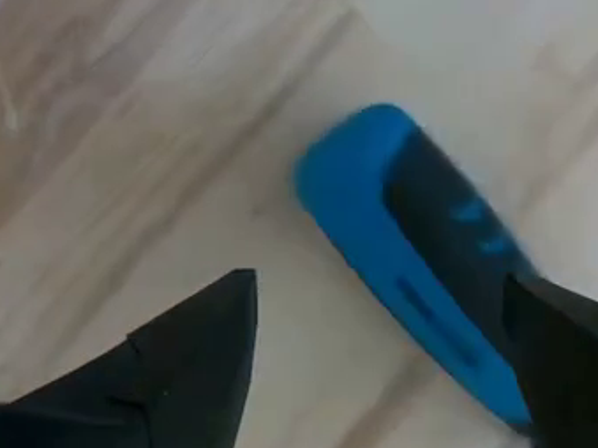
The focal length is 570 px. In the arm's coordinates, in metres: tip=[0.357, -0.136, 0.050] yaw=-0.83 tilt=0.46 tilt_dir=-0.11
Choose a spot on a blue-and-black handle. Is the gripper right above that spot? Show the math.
Blue-and-black handle: pixel (417, 254)
Where the gripper would land: (310, 262)
Gap right in the picture ≈ 0.012 m
Gap up in the picture ≈ 0.006 m
Picture right, in the arm's axes = (cos(yaw), sin(yaw)) = (cos(-0.83), sin(-0.83)) = (0.675, -0.738)
Picture up, in the arm's axes = (-sin(yaw), cos(yaw)) = (0.738, 0.675)
Move = gap right × picture right + gap up × picture up = 0.012 × (0.675, -0.738) + 0.006 × (0.738, 0.675) = (0.013, -0.005) m
Goal = tip + move = (0.357, -0.136) + (0.013, -0.005) = (0.370, -0.141) m
Distance to move = √(0.013² + (-0.005)²) = 0.014 m
Lined up (within 0.02 m)? 0.014 < 0.02, so yes
